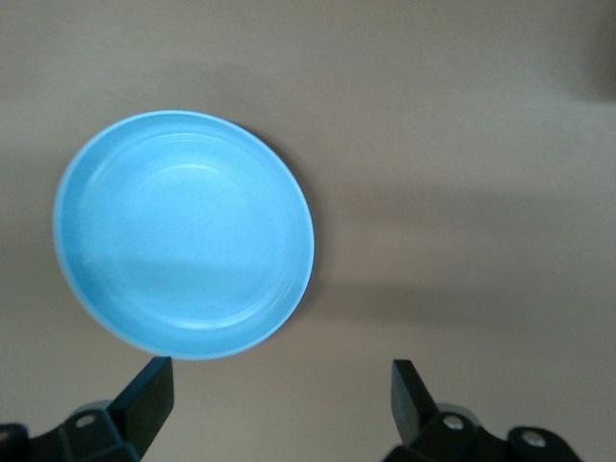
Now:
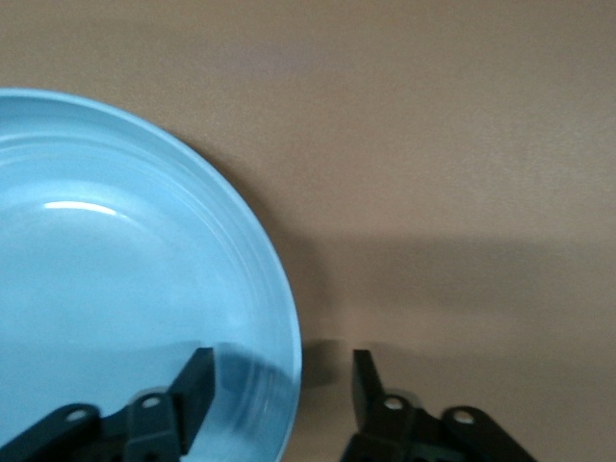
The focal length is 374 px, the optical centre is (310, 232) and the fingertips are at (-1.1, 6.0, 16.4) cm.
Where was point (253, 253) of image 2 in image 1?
[290, 193]
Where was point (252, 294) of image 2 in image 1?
[289, 217]
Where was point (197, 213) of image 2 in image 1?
[259, 170]
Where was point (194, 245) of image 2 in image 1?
[258, 187]
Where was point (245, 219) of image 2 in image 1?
[286, 175]
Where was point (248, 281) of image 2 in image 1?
[287, 209]
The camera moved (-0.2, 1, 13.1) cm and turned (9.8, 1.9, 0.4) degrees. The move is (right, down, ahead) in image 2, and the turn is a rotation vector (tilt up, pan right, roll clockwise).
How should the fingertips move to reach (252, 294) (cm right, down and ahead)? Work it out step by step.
In image 1: (289, 217)
Lens distortion: small
Without the rotation = (289, 217) rotated by (-9.8, -1.9, -0.4) degrees = (276, 282)
Parallax in x = 276 - 252 = 24 px
Pixels from centre = 276 - 310 = -34 px
Depth = (focal length * move right - pixels from centre * move ahead) / parallax = (374 * (-0.2) - (-34) * 13.1) / 24 = (-74.8 - (-445.4)) / 24 = 370.6 / 24 = 15.4 cm
Right of the camera = (x - centre x) * depth / focal length = (252 - 310) * 15.4 / 374 = -2.4 cm
Down from the camera = (y - centre y) * depth / focal length = (294 - 232) * 15.4 / 374 = 2.6 cm
From the fingertips = (right, down, depth) - fingertips = (-2.4, 2.6, 15.4) - (-1.1, 6.0, 16.4) = (-1.3, -3.4, -1.0) cm
If I closed now, would that point be between the fingertips? no
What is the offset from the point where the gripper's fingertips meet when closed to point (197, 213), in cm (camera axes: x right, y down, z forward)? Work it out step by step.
In image 1: (259, 170)
Lens distortion: small
Without the rotation = (259, 170) rotated by (-9.8, -1.9, -0.4) degrees = (247, 235)
Parallax in x = 247 - 197 = 50 px
Pixels from centre = 247 - 310 = -63 px
Depth = (focal length * move right - pixels from centre * move ahead) / parallax = (374 * (-0.2) - (-63) * 13.1) / 50 = (-74.8 - (-825.3)) / 50 = 750.5 / 50 = 15.0 cm
Right of the camera = (x - centre x) * depth / focal length = (197 - 310) * 15.0 / 374 = -4.5 cm
Down from the camera = (y - centre y) * depth / focal length = (213 - 232) * 15.0 / 374 = -0.8 cm
From the fingertips = (right, down, depth) - fingertips = (-4.5, -0.8, 15.0) - (-1.1, 6.0, 16.4) = (-3.4, -6.8, -1.4) cm
If I closed now, would that point be between the fingertips? no
